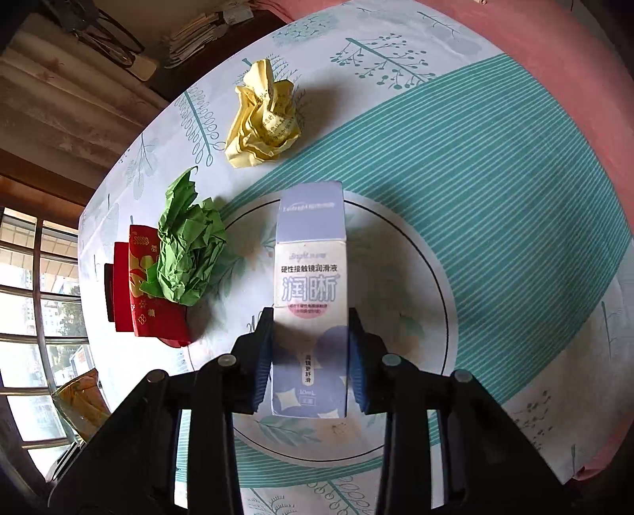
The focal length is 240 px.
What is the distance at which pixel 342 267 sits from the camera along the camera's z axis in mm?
102

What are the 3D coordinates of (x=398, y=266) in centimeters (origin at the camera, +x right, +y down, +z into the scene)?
(5.2, 0.8, 14.0)

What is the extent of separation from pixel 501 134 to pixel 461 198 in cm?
7.3

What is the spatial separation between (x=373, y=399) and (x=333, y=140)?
0.165 m

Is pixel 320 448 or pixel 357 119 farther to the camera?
pixel 357 119

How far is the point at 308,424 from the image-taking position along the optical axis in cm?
14.0

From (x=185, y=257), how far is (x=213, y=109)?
0.603 feet

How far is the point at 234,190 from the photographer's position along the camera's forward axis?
0.188 m

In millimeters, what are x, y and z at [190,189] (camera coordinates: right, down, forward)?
(-80, -41, 145)

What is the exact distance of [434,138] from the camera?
14.6 cm

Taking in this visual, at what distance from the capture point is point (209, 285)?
0.181 m

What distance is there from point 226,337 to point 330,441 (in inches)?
4.25

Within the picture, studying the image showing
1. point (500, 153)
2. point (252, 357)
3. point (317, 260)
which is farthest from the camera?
point (500, 153)

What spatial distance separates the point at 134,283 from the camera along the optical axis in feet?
0.487

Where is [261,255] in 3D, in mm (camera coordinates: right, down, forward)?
(-35, 2, 170)

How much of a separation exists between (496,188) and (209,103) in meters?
0.292

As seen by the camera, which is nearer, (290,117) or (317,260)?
(317,260)

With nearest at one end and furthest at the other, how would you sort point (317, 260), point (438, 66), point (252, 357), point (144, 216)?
point (252, 357) < point (317, 260) < point (438, 66) < point (144, 216)

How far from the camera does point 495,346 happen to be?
0.369ft

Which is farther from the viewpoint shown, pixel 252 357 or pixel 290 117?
pixel 290 117

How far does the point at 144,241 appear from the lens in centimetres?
16.5

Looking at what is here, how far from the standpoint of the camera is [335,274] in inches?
4.01

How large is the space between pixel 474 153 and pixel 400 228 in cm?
8.2
